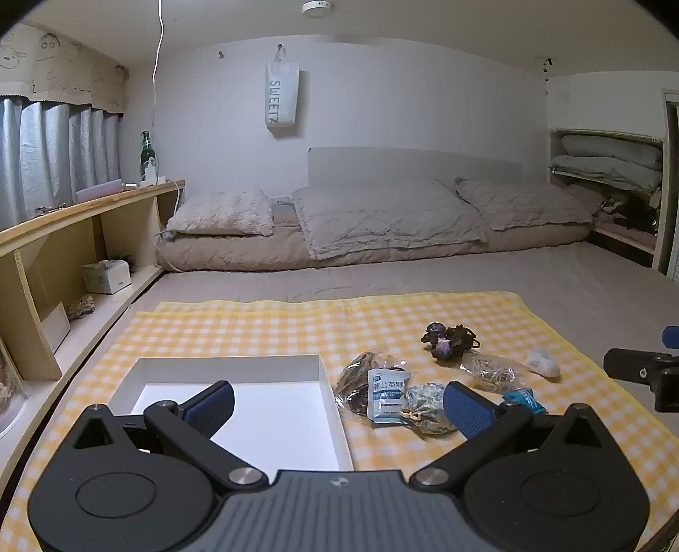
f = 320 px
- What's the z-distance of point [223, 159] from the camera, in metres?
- 1.187 m or so.
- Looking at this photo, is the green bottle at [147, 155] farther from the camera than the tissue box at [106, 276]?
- yes
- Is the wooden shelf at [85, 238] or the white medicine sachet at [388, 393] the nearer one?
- The nearer one is the white medicine sachet.
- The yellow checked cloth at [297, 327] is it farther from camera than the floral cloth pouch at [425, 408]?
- yes
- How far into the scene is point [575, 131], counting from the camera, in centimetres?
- 114.0 cm or so.
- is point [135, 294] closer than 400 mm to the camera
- no
